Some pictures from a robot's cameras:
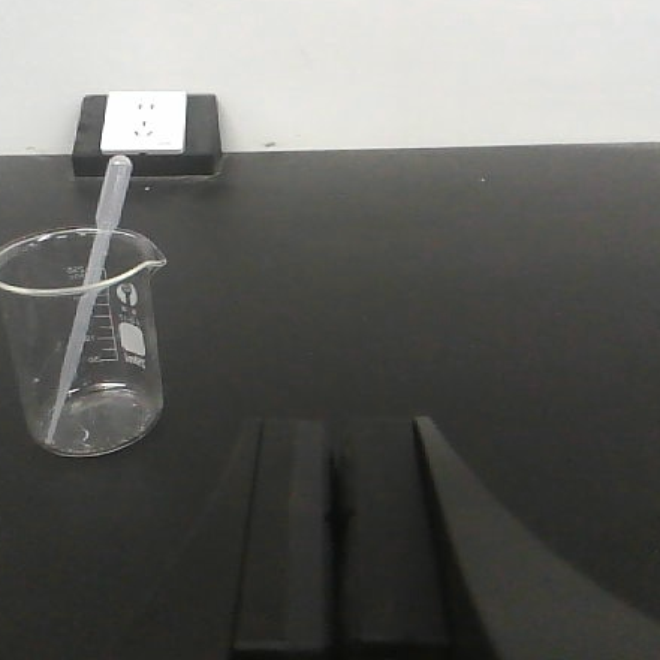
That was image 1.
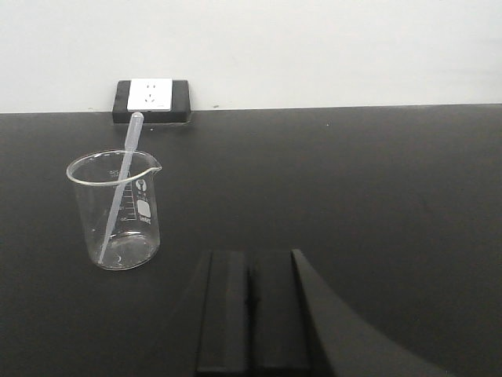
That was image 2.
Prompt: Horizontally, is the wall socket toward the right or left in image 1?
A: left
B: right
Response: A: left

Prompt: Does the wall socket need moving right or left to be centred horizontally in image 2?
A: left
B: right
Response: B: right

